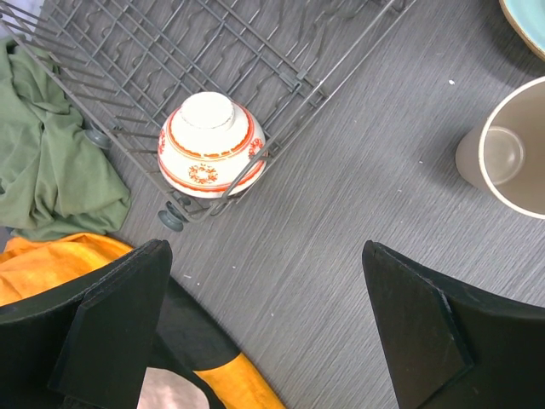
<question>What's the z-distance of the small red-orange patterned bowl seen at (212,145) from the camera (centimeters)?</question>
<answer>About 30.0 centimeters.</answer>
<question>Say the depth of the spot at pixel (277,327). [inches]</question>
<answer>About 15.7 inches.</answer>
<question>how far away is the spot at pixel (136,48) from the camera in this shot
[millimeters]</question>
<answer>About 413 millimeters.</answer>
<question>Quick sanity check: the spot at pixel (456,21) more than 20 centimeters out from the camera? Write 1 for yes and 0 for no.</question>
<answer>1</answer>
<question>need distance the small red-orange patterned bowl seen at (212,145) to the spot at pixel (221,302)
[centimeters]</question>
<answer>About 21.0 centimeters.</answer>
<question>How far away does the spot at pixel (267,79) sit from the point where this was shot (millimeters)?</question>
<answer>About 373 millimeters.</answer>
